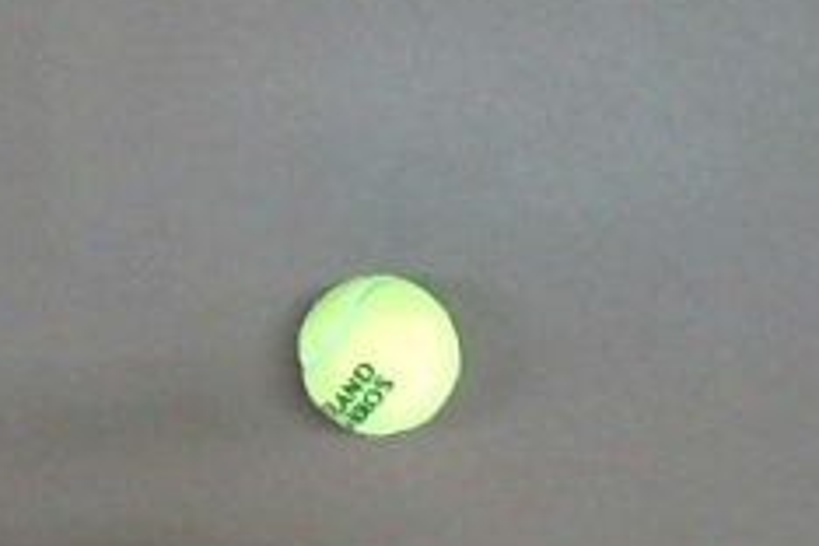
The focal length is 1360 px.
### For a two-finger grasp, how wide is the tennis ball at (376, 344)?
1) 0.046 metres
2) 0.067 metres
2

